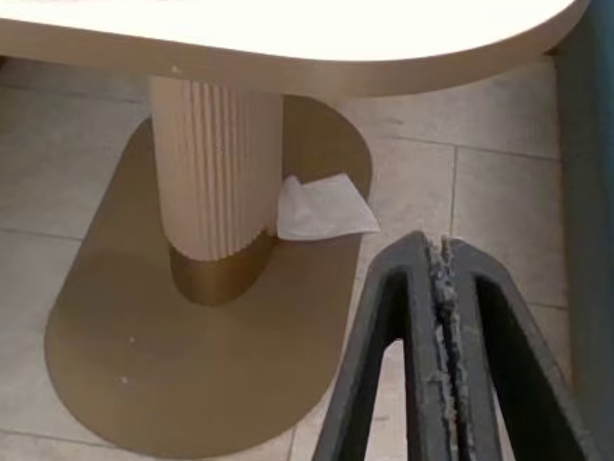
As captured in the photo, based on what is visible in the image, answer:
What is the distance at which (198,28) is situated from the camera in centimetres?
40.8

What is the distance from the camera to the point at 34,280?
4.164 feet

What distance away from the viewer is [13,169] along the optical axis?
1.424 metres

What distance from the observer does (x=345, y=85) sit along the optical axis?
404 mm

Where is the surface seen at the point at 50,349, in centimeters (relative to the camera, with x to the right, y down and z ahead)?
(-33.4, 15.9, 118.9)

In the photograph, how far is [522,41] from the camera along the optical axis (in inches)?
16.49

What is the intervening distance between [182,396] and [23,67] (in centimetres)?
75.3

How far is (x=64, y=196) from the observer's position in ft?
4.558

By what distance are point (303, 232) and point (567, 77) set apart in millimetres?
428

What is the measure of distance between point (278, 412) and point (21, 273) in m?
0.426

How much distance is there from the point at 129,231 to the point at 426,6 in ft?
3.195

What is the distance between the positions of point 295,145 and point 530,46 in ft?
3.462

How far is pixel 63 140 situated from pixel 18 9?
1.099 meters

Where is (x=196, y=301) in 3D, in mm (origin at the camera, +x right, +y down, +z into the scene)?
(-150, 100, 1250)

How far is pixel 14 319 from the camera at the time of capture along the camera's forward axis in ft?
4.002

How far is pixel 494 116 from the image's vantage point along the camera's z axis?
1588 mm

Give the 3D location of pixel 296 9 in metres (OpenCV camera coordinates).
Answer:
(-0.004, -0.100, 0.421)

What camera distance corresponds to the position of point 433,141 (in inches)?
60.29
